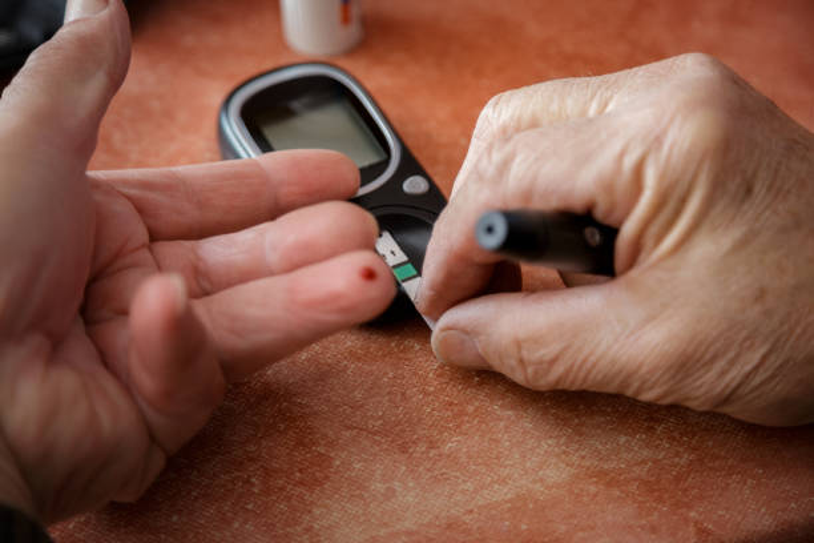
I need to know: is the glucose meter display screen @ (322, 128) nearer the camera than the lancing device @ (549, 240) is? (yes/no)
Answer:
no
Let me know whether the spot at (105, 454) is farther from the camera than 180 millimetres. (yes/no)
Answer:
yes
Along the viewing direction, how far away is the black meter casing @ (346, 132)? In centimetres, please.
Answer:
38.8
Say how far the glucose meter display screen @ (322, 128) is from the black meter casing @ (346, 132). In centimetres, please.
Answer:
0.8
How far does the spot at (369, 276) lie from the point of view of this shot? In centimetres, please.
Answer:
29.8
